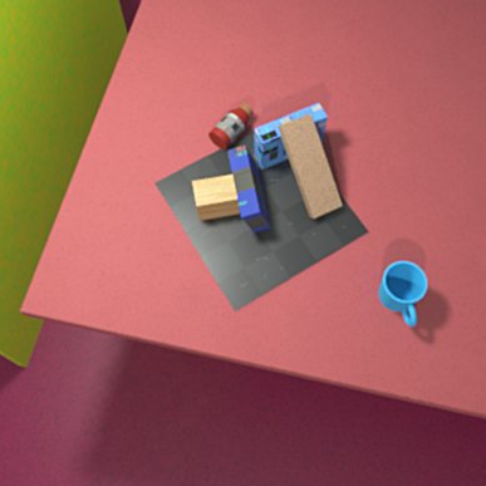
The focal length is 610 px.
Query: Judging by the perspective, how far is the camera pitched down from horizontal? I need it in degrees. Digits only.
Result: 67
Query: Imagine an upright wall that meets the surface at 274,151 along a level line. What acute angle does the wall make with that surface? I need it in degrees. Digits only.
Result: 0
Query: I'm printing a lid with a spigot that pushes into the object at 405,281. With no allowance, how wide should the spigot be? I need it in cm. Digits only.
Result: 6.5
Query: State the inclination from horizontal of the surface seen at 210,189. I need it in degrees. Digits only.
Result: 0
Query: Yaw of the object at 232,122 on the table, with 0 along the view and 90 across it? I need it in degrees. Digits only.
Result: 39
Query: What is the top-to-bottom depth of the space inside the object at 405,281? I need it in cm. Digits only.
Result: 6.2
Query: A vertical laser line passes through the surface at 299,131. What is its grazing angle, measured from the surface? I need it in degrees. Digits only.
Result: 54
